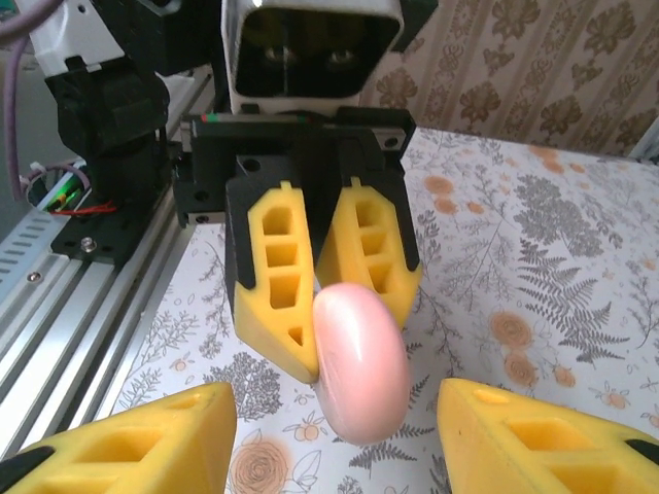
The camera's distance to the spot at (504, 207) comes out to 506 mm.
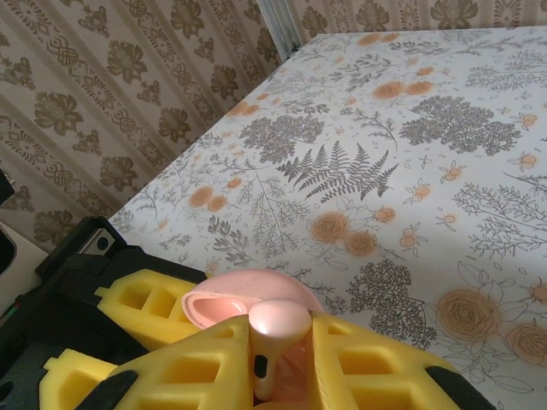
The camera's distance to the spot at (169, 123) comes out to 654 mm.
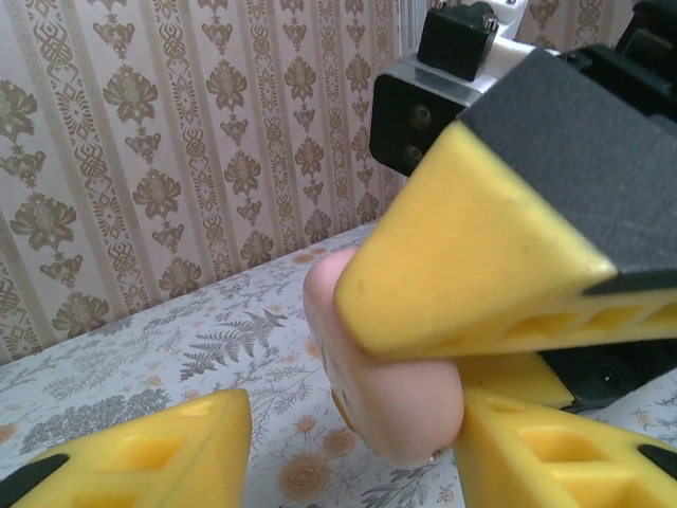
The camera's distance to the spot at (402, 249) comes out to 66 mm.
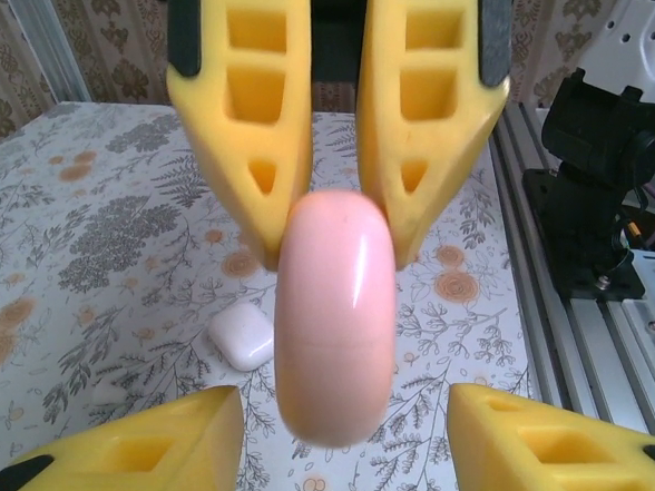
The camera's distance to the spot at (41, 379) comes out to 336 mm.
